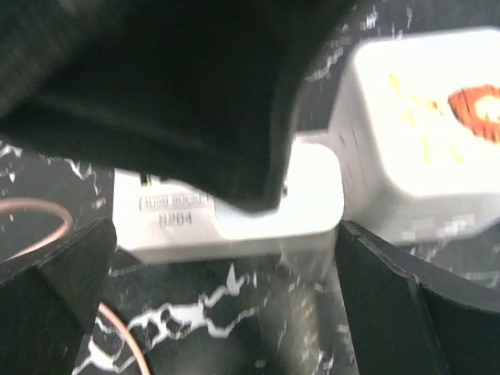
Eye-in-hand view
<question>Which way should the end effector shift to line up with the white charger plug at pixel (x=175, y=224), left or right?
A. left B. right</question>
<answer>A</answer>
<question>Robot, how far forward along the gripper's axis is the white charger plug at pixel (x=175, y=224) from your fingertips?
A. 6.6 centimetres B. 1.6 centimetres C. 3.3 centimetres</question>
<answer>B</answer>
